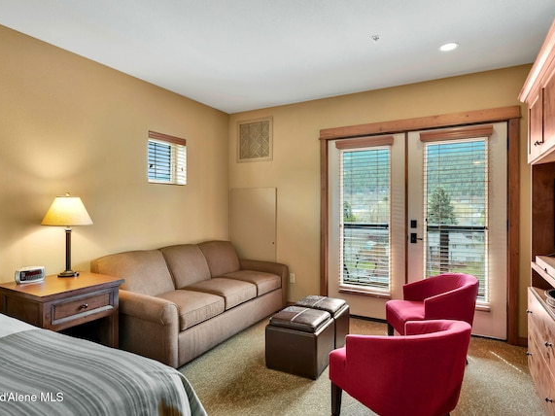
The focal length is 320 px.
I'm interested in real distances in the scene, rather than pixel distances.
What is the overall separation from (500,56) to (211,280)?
362cm

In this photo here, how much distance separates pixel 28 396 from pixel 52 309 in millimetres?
1394

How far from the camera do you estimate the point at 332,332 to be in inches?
108

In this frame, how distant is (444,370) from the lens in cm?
162

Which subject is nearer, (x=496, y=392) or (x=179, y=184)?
(x=496, y=392)

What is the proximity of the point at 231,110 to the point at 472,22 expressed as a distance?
3.04 meters

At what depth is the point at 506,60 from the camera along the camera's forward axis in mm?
3047

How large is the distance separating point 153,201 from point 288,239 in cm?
178

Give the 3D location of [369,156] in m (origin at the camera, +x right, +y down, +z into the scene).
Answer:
(1.09, -0.60, 3.82)

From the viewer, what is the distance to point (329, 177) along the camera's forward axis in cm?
406

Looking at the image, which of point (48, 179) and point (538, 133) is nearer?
point (538, 133)

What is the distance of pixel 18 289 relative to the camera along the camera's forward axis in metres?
2.23

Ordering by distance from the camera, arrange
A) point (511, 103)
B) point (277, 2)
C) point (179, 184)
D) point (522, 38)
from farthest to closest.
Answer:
point (179, 184)
point (511, 103)
point (522, 38)
point (277, 2)

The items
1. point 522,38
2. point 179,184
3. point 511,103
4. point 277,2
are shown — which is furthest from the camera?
point 179,184

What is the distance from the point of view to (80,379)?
1.10 metres

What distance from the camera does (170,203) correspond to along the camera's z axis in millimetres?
3844

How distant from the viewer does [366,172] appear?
12.6 ft

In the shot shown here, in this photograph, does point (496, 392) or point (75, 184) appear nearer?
point (496, 392)

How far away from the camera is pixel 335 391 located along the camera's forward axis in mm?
2010

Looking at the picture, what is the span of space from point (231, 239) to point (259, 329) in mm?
1533

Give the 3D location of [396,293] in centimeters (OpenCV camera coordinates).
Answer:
(135, 97, 367)

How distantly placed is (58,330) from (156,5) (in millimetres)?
2417

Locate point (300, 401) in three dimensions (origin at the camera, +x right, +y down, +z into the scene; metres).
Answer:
(0.16, 1.35, 2.25)
